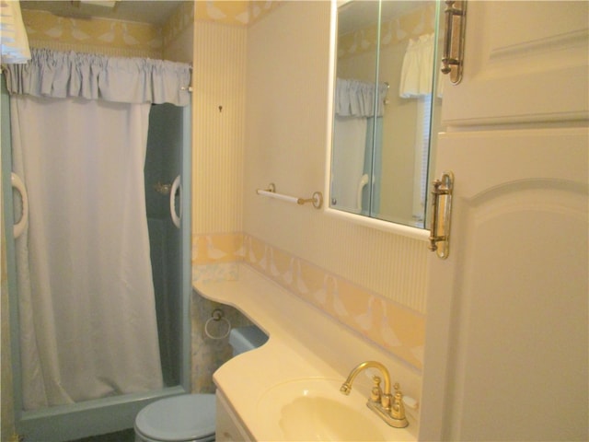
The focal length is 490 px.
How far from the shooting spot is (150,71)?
2.29m

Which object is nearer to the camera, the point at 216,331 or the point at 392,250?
the point at 392,250

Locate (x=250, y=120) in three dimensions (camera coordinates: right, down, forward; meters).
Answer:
(-0.21, -0.49, 2.40)

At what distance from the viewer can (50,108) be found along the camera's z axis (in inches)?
87.9

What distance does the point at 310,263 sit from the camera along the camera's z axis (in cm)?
190

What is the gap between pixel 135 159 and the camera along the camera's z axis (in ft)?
7.77

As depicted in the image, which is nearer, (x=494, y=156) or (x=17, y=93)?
(x=494, y=156)

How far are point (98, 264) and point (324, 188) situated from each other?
4.24 ft

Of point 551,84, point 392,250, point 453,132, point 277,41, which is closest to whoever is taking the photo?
point 551,84

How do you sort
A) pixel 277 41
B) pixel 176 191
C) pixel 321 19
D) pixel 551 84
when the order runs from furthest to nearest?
pixel 176 191, pixel 277 41, pixel 321 19, pixel 551 84

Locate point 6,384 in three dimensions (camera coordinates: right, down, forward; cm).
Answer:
(-126, 72, 216)

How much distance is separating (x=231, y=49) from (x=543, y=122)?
202cm

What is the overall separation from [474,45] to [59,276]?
2.22 m

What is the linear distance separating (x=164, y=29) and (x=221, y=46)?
0.78m

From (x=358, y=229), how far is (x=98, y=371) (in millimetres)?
1656

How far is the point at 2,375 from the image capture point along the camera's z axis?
6.89ft

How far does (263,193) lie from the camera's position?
212 centimetres

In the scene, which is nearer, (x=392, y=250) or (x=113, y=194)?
(x=392, y=250)

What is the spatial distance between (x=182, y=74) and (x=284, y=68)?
1.90 feet

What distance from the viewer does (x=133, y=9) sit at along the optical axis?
2703mm

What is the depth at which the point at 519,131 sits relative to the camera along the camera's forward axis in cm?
62

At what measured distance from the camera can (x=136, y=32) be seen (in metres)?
2.96

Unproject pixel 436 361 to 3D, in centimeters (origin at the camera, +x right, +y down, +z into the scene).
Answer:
(22, 22, 78)
